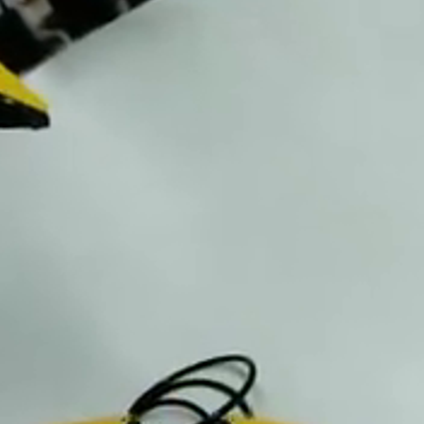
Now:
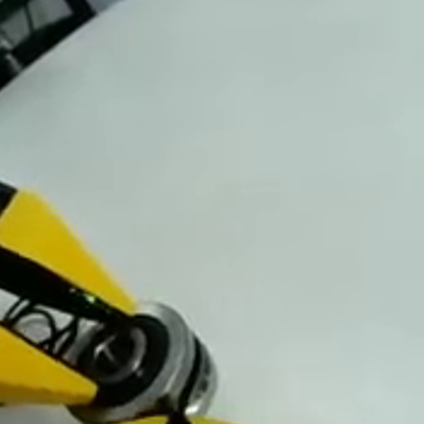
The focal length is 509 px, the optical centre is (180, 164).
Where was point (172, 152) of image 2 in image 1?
[370, 191]
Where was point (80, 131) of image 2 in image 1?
[228, 112]
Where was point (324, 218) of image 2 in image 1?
out of view
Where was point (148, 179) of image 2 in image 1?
[340, 224]
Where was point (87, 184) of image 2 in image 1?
[248, 201]
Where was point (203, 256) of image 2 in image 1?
out of view
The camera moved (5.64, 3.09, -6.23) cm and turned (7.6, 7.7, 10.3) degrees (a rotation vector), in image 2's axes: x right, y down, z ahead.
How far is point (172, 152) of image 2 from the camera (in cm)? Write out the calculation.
In image 1: (370, 191)
Lens distortion: too large to triangulate
Estimated depth ≈ 26.0 cm
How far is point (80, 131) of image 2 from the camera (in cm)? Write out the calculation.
In image 1: (228, 112)
Lens distortion: small
Without the rotation = (228, 112) rotated by (-7.6, -7.7, -10.3) degrees = (156, 178)
Parallax in x = 156 − 80 = 76 px
Pixels from centre = 156 − 180 = -24 px
Depth = (focal length × move right − pixels from centre × move ahead) ÷ parallax = (509 × 5.64 − (-24) × (-6.23)) ÷ 76 = (2870.76 − 149.52) ÷ 76 = 2721.24 ÷ 76 = 35.8 cm
